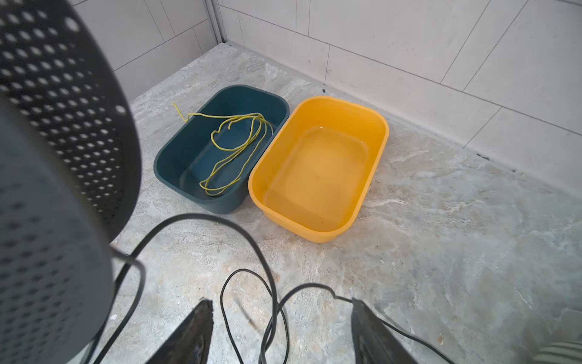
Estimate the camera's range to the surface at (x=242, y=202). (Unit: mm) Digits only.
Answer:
366
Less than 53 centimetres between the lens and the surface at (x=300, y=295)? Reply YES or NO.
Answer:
YES
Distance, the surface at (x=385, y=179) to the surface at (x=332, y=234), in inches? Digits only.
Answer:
7.0
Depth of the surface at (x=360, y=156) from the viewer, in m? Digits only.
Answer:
0.387
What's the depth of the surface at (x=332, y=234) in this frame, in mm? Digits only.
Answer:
259
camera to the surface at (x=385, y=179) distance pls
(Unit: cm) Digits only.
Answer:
36.5
